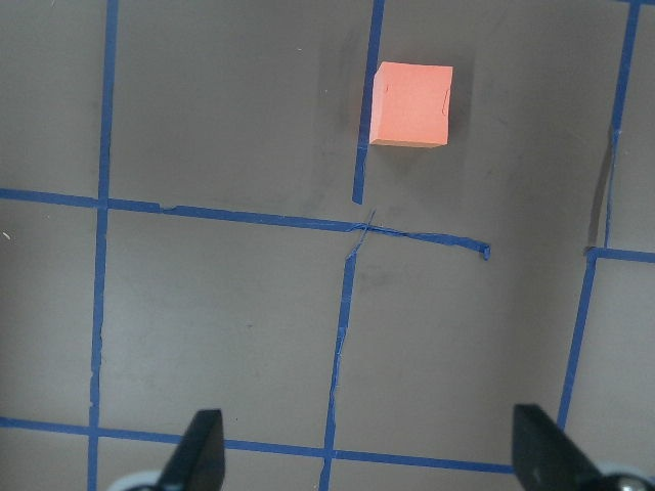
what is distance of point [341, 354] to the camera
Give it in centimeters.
48.2 centimeters
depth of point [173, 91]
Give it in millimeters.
445 millimeters
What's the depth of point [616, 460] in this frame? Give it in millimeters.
499 millimeters
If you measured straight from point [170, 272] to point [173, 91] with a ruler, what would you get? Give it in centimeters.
17.3 centimeters
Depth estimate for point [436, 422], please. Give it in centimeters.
49.2 centimeters
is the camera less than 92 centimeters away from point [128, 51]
yes
